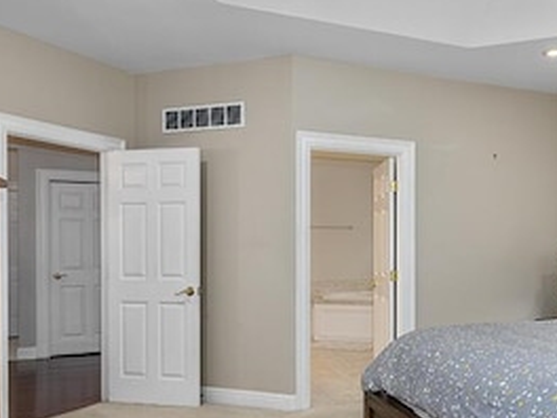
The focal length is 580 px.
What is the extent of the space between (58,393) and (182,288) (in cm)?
154

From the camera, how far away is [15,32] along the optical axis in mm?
4545

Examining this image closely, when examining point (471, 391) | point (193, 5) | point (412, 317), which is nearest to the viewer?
point (471, 391)

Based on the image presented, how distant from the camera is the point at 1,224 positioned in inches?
162

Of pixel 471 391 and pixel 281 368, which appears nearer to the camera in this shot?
pixel 471 391

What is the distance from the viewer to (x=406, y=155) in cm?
460

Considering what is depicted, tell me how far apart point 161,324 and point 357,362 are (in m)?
2.30

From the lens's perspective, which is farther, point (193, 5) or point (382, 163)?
point (382, 163)

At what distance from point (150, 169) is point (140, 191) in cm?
18

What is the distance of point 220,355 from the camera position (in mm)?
4664

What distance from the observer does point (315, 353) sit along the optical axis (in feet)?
22.3

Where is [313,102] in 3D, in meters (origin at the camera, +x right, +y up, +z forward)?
(0.30, 0.78, 4.51)

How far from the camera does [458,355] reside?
241 cm

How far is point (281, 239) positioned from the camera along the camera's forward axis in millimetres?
4463

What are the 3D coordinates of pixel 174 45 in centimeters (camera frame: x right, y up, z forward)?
(-66, 112, 454)

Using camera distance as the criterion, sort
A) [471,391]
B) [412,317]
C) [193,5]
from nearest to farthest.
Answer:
[471,391] → [193,5] → [412,317]

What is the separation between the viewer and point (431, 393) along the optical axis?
2404 millimetres

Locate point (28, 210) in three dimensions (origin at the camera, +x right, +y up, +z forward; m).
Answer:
(-2.55, -0.07, 7.20)

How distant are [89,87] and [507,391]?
404 centimetres

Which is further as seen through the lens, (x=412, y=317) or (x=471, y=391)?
(x=412, y=317)

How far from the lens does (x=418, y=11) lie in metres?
3.83

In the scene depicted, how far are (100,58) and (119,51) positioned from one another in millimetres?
256

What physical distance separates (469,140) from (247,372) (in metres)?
2.61
